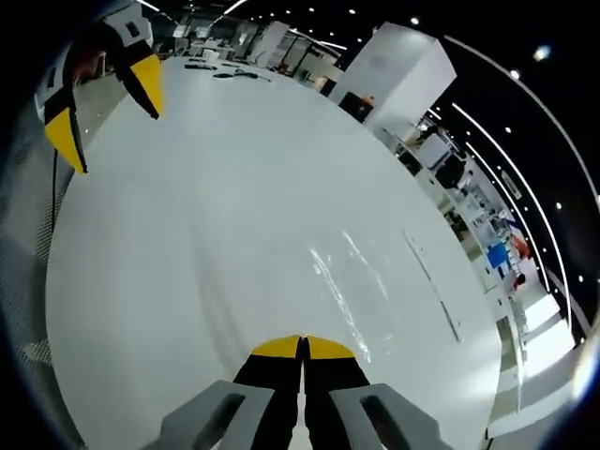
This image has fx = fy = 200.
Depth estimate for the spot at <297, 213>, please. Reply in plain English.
Its depth is about 10.5 inches.
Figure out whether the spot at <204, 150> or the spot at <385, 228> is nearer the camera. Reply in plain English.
I'd say the spot at <204, 150>.
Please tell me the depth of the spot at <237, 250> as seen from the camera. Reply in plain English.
Somewhere near 7.5 inches.
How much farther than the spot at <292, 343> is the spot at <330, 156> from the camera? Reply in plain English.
Looks like 14.2 inches.
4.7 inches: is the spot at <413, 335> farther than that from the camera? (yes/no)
yes
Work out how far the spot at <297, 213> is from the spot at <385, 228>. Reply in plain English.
Roughly 8.2 inches.
